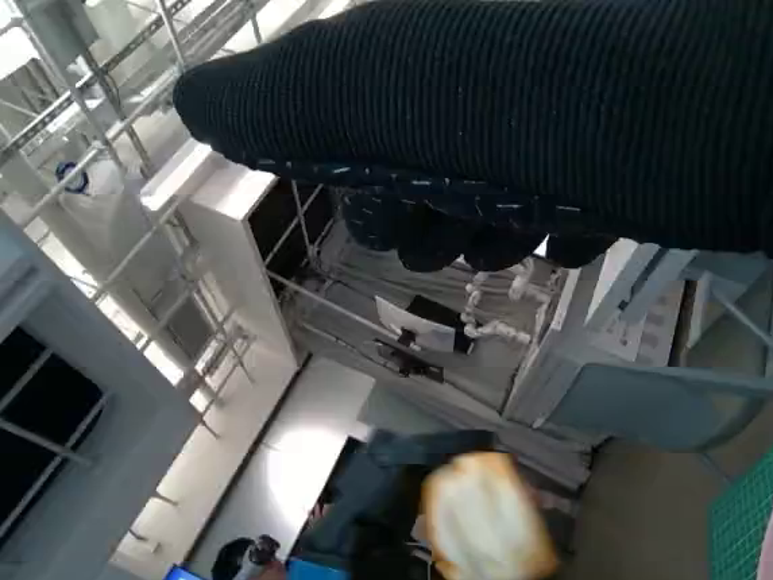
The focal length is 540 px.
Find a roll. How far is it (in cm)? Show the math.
Pixel: (486, 526)
Opposite edges: (430, 548), (537, 505)
Size in the image = sqrt((537 - 430)^2 + (548 - 505)^2) = 115 px
Real size: about 4.1 cm
Depth = focal length * real size / size in the image = 540 * 4.1 / 115 = 19.3 cm
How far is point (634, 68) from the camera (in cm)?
6.4
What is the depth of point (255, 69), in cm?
8.2
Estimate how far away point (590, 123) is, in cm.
6.8
